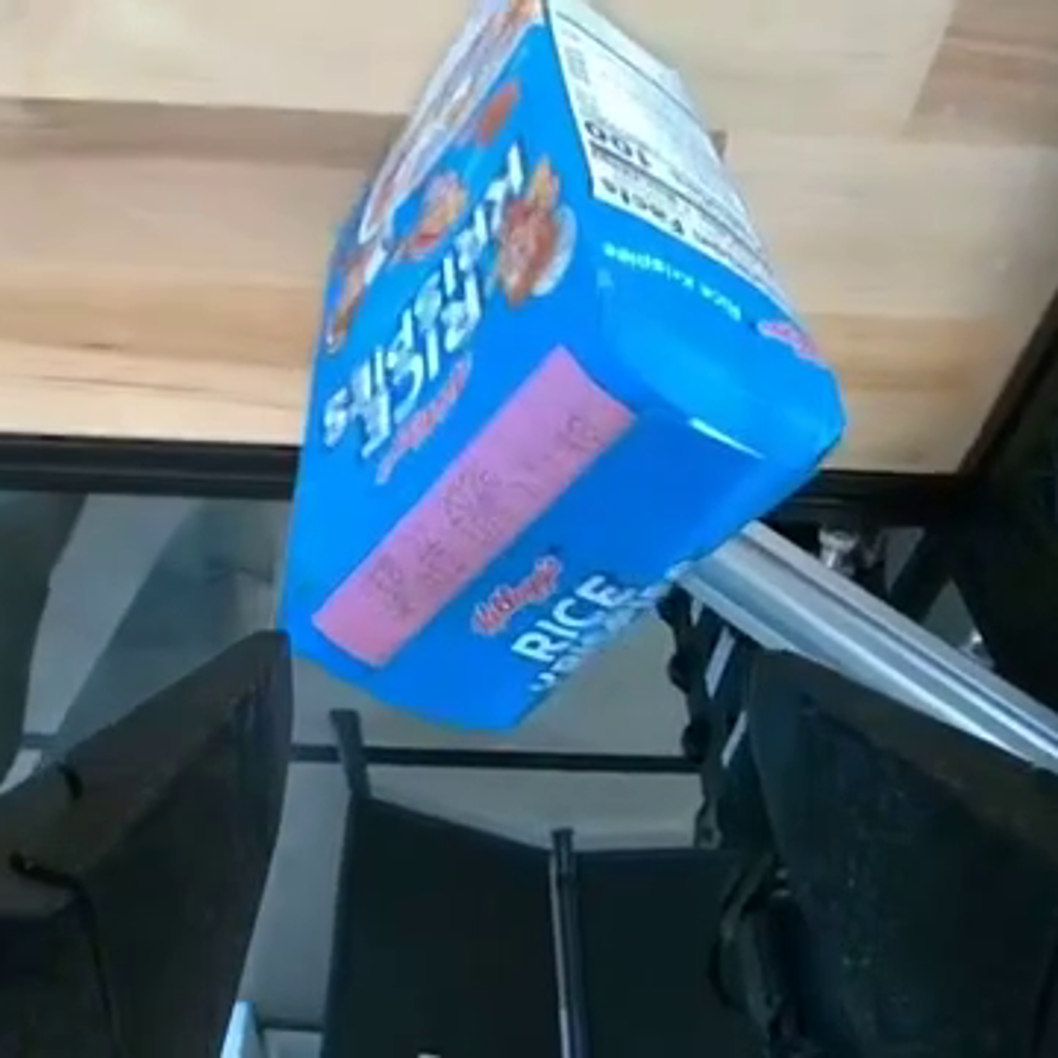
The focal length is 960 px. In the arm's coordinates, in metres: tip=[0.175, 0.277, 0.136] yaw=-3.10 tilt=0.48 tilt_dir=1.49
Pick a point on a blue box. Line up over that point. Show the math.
Blue box: at (551, 368)
Spot straight below the gripper: (528, 566)
Offset right in the image: about 0.000 m
Offset up in the image: about 0.027 m
Image right, in the arm's axes = (cos(yaw), sin(yaw)) = (cos(-3.10), sin(-3.10)) = (-0.999, -0.042)
Image up, in the arm's axes = (-sin(yaw), cos(yaw)) = (0.042, -0.999)
Move = offset right * image right + offset up * image up = 0.000 * (-0.999, -0.042) + 0.027 * (0.042, -0.999) = (0.001, -0.027) m
New position = tip + move = (0.175, 0.277) + (0.001, -0.027) = (0.176, 0.250) m
Distance to move = sqrt(0.001^2 + (-0.027)^2) = 0.027 m
Lined up before moving (within 0.02 m)? 0.027 >= 0.02, so no
